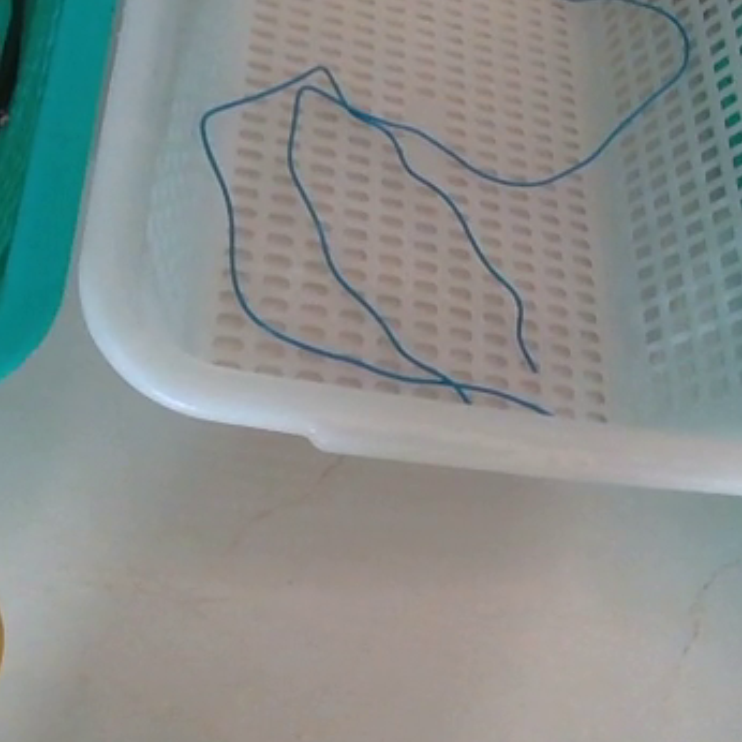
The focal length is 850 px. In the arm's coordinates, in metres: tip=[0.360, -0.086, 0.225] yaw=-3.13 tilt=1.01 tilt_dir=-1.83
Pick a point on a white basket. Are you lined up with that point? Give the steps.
White basket: at (468, 444)
Going straight down, the gripper lands at: (162, 698)
Offset right in the image ≈ 0.057 m
Offset up in the image ≈ 0.055 m
Image right, in the arm's axes = (cos(yaw), sin(yaw)) = (cos(-3.13), sin(-3.13)) = (-1.000, -0.012)
Image up, in the arm's axes = (-sin(yaw), cos(yaw)) = (0.012, -1.000)
Move = offset right × image right + offset up × image up = 0.057 × (-1.000, -0.012) + 0.055 × (0.012, -1.000) = (-0.056, -0.056) m
Target = tip + move = (0.360, -0.086) + (-0.056, -0.056) = (0.304, -0.142) m
Distance to move = √((-0.056)² + (-0.056)²) = 0.079 m
Lined up (within 0.02 m)? 0.079 ≥ 0.02, so no
